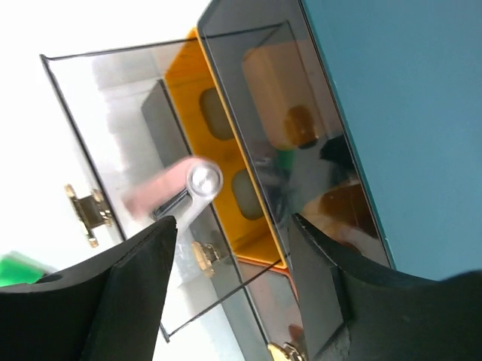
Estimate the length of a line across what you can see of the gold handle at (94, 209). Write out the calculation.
Physical size ≈ 1.7 cm
Opposite edges: (77, 217), (106, 204)
Size in pixels = √((106 - 77)² + (217 - 204)²) = 32 px
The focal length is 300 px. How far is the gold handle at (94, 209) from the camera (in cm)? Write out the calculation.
Distance from the camera = focal length · physical size / size in pixels = 300 · 1.7 / 32 = 15.9 cm
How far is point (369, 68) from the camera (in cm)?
13.2
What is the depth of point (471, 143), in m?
0.175
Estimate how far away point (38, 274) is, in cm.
24.2
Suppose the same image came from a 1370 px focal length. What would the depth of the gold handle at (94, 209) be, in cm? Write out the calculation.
Distance from the camera = focal length · physical size / size in pixels = 1370 · 1.7 / 32 = 72.8 cm
